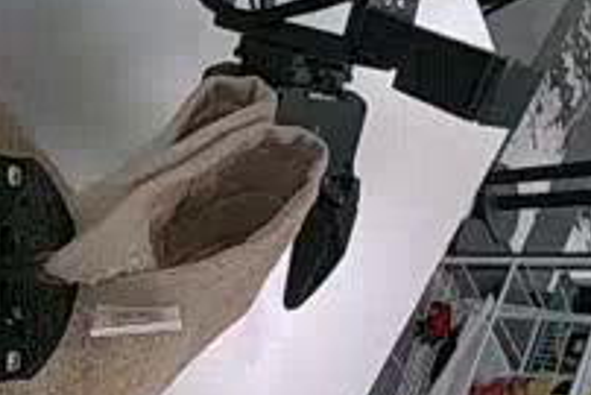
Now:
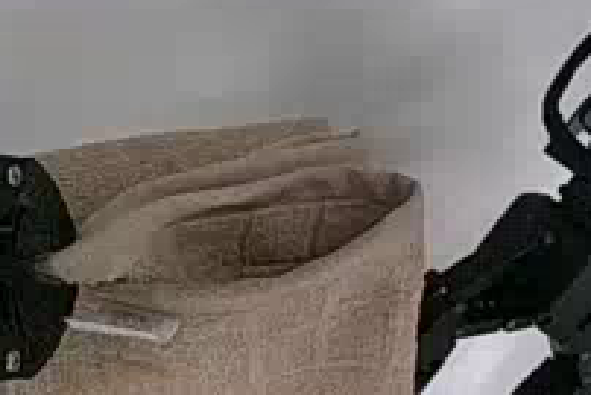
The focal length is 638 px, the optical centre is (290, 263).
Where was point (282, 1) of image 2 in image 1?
out of view
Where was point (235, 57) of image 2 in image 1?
out of view
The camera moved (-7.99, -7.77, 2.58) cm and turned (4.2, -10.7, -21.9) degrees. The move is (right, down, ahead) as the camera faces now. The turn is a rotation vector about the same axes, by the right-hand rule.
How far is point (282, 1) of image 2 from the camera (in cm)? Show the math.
In image 1: out of view, so can't triangulate
Estimated depth ≈ 30.7 cm
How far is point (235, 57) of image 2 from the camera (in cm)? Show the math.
In image 1: out of view, so can't triangulate
Estimated depth ≈ 29.9 cm
